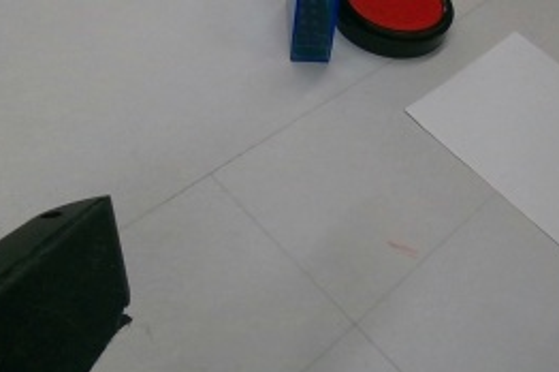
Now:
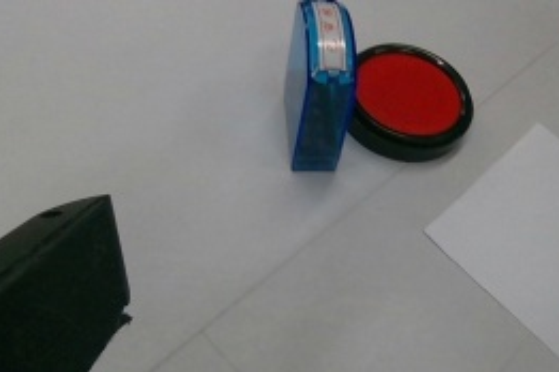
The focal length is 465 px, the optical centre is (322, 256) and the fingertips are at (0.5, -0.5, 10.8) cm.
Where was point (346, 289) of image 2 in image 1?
[335, 150]
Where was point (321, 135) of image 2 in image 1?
[316, 31]
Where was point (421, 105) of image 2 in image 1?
[406, 5]
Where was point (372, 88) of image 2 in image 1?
out of view
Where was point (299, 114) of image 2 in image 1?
[293, 13]
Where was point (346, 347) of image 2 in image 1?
[333, 192]
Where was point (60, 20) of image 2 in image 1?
out of view
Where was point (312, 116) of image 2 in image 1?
[308, 14]
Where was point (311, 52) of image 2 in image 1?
out of view
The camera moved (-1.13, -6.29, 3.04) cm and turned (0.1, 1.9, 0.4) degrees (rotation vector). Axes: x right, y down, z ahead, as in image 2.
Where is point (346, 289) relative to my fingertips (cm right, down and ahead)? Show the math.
Same point in image 1: (335, 150)
Lens distortion: small
With the camera's turn undone = (335, 150) rotated by (-0.1, -1.9, -0.4) degrees = (319, 151)
Shift in y = 151 - 289 = -138 px
Pixels from centre = 151 - 256 = -105 px
Depth = (focal length * move down - pixels from centre * move ahead) / shift = (465 * (-6.29) - (-105) * 3.04) / (-138) = (-2924.85 - (-319.2)) / (-138) = -2605.65 / (-138) = 18.9 cm
Right of the camera = (x - centre x) * depth / focal length = (346 - 322) * 18.9 / 465 = 1.0 cm
Down from the camera = (y - centre y) * depth / focal length = (289 - 256) * 18.9 / 465 = 1.3 cm
Offset = (right, down, depth) - fingertips = (1.0, 1.3, 18.9) - (0.5, -0.5, 10.8) = (0.5, 1.8, 8.1) cm
Would closing now pinch that exact spot? no
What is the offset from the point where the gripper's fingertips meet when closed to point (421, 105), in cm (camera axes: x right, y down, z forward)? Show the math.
Same point in image 1: (406, 5)
Lens distortion: small
With the camera's turn undone = (406, 5) rotated by (-0.1, -1.9, -0.4) degrees = (388, 7)
Shift in y = 7 - 105 = -98 px
Pixels from centre = 7 - 256 = -249 px
Depth = (focal length * move down - pixels from centre * move ahead) / shift = (465 * (-6.29) - (-249) * 3.04) / (-98) = (-2924.85 - (-756.96)) / (-98) = -2167.89 / (-98) = 22.1 cm
Right of the camera = (x - centre x) * depth / focal length = (421 - 322) * 22.1 / 465 = 4.7 cm
Down from the camera = (y - centre y) * depth / focal length = (105 - 256) * 22.1 / 465 = -7.2 cm
Offset = (right, down, depth) - fingertips = (4.7, -7.2, 22.1) - (0.5, -0.5, 10.8) = (4.2, -6.7, 11.3) cm
Would closing now pinch that exact spot? no
